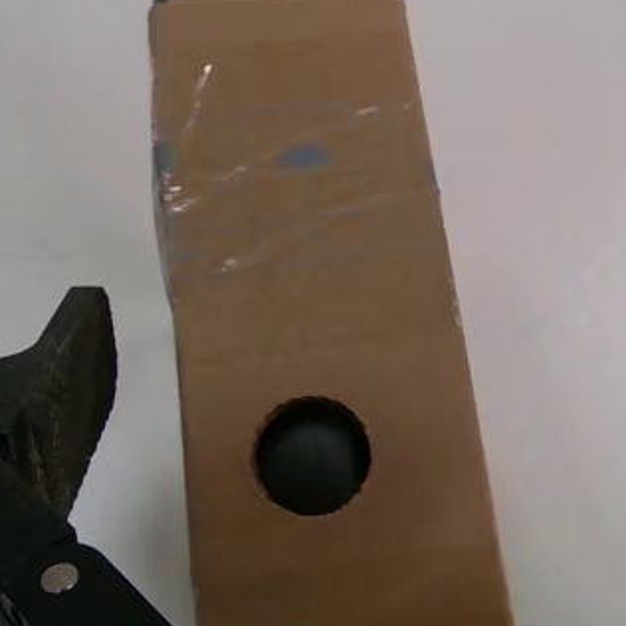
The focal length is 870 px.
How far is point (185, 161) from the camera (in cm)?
15.2
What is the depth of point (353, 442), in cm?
14.3
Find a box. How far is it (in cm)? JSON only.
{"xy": [315, 319], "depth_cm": 14.6}
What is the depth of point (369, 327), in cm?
14.6
